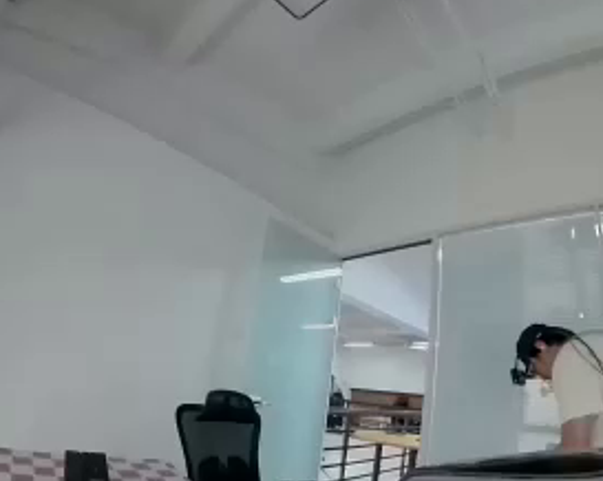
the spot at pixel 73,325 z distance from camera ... 1.535 meters
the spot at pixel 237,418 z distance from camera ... 1.647 meters
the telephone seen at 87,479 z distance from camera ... 0.640 meters
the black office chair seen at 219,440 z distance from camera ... 1.533 meters
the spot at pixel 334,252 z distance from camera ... 3.055 meters
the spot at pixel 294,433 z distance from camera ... 2.264 meters
